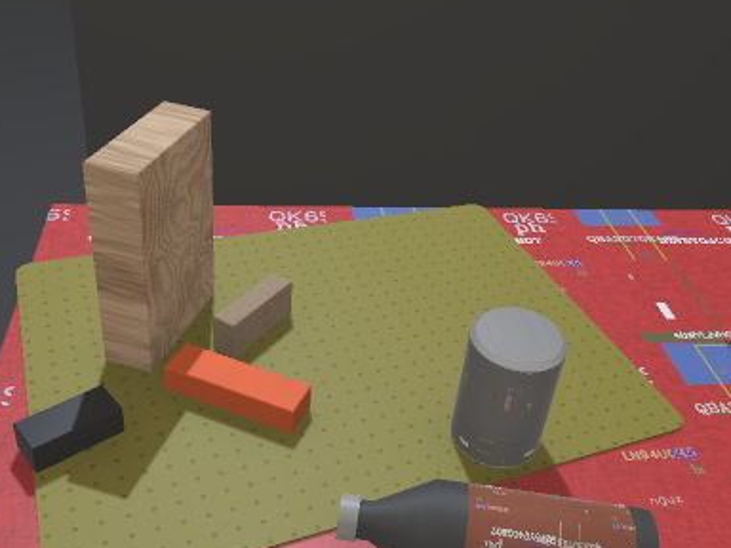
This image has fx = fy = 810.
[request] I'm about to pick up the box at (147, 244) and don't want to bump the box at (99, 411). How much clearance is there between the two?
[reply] around 1.9 inches
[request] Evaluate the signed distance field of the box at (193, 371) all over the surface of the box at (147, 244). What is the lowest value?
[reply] around 0.8 inches
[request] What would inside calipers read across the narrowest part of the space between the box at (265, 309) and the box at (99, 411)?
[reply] around 4.2 inches
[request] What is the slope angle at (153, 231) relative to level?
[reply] around 90 degrees
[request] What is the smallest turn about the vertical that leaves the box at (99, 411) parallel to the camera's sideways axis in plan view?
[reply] around 41 degrees
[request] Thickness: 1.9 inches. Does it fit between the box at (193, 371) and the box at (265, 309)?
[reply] no
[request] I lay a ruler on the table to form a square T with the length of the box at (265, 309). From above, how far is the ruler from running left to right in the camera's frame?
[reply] around 29 degrees
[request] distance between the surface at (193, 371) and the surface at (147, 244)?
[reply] around 4.4 inches
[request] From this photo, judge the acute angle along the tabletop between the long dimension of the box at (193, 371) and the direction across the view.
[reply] around 22 degrees
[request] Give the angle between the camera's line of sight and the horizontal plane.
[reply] around 35 degrees
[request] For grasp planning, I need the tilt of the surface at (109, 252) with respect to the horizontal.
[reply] around 90 degrees
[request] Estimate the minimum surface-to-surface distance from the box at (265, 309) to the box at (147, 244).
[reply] around 1.4 inches
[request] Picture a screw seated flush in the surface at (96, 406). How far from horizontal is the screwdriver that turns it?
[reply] around 89 degrees
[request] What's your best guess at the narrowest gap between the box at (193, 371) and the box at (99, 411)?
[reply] around 1.9 inches
